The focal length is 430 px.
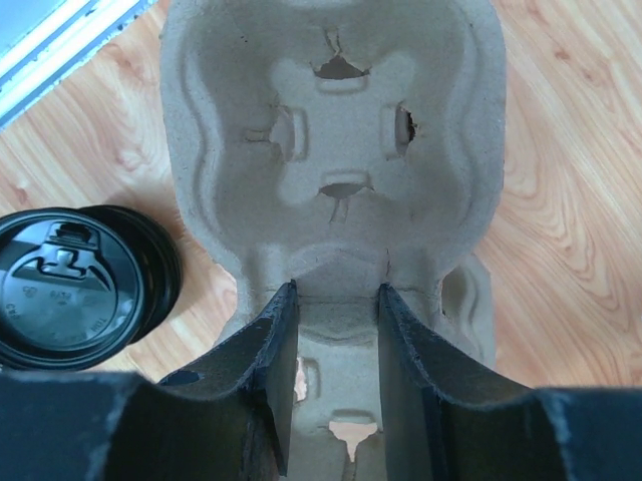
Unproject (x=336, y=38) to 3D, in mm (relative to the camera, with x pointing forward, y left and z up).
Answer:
(138, -5, 64)

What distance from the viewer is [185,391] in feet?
0.213

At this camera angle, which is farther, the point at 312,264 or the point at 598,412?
the point at 312,264

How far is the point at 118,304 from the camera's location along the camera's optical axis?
0.255 metres

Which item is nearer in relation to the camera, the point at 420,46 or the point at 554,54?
the point at 420,46

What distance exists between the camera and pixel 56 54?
318 millimetres

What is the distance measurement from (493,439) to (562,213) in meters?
0.282

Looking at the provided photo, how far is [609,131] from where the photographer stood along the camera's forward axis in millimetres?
270

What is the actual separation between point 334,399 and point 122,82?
25.3cm

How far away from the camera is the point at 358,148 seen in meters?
0.152

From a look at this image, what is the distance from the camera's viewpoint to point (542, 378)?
30.1 cm

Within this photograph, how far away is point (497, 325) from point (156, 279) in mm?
227

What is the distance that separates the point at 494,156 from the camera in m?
0.129

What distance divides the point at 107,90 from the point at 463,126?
0.846 feet

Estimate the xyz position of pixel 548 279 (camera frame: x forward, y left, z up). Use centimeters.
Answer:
(28.9, -15.7, -2.7)

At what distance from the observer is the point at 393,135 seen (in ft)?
0.484

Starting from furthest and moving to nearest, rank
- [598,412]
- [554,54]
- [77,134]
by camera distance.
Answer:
[77,134] → [554,54] → [598,412]
